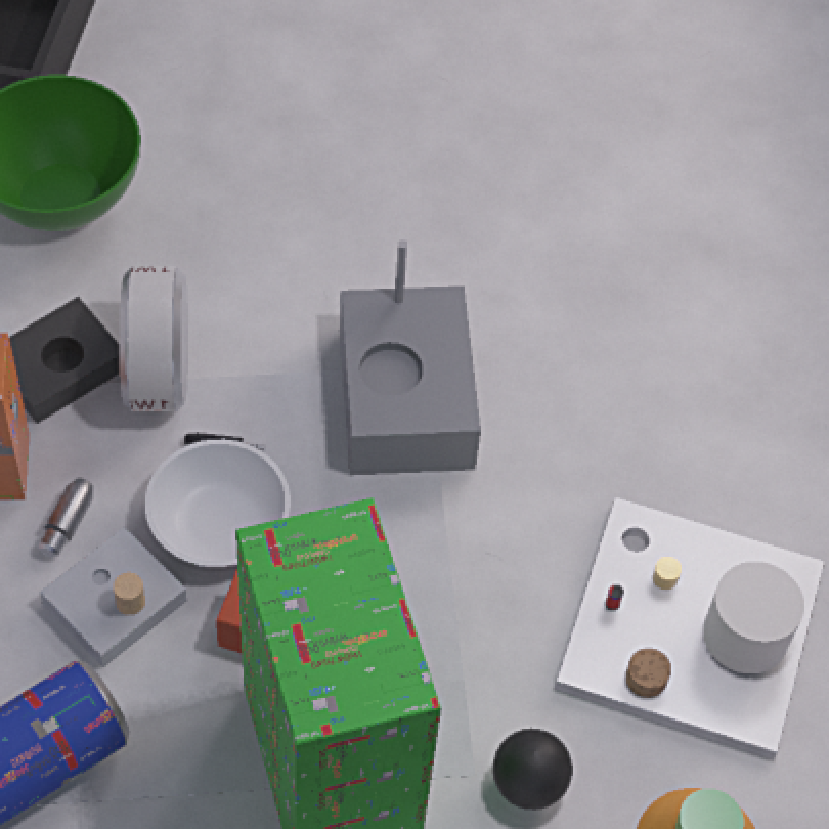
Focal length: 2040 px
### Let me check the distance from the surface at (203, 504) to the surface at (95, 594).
88 millimeters

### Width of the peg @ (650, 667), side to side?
24 millimeters

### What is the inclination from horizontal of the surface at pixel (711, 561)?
0°

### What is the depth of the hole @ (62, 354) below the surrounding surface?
16 millimeters

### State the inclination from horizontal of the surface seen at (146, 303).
5°

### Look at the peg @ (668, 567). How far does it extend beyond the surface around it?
13 millimeters

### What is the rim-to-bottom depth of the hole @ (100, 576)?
4 millimeters

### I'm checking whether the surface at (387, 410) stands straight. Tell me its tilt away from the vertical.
90°

